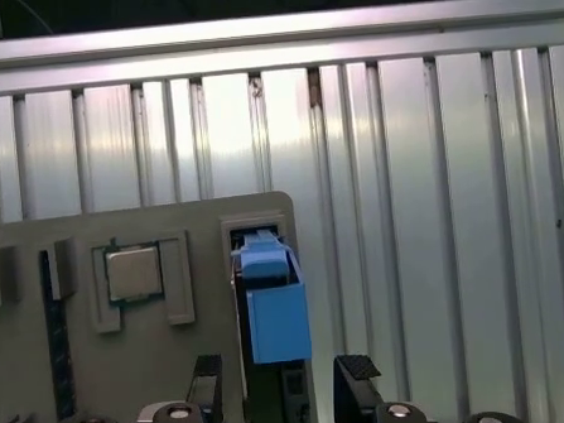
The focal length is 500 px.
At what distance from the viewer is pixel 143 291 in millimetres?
314

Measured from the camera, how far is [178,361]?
0.326m

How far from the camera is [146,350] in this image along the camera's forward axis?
0.324 m

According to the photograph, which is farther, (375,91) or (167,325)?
(375,91)

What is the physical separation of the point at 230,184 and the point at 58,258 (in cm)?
11.8

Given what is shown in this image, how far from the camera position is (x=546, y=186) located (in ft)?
1.163

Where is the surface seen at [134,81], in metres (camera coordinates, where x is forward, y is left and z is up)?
(0.329, 0.100, 0.088)

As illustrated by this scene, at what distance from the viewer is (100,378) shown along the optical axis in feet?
1.055

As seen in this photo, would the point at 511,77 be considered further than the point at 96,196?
Yes

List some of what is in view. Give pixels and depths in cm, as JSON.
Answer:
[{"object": "ribbed metal table", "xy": [453, 193], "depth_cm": 34.9}, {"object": "holder", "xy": [164, 224], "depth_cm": 32.2}, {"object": "square processor chip", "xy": [135, 274], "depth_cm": 31.2}, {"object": "disk", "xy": [275, 312], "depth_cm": 17.9}]

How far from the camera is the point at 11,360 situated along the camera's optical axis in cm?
31.7

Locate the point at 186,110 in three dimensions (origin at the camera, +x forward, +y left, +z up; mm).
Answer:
(332, 65, 68)

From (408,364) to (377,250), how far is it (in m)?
0.080

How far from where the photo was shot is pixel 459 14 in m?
0.341

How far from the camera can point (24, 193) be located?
0.326 metres

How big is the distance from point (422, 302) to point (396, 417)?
24.3 centimetres

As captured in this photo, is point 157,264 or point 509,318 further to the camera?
point 509,318

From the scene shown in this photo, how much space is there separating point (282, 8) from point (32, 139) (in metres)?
0.952
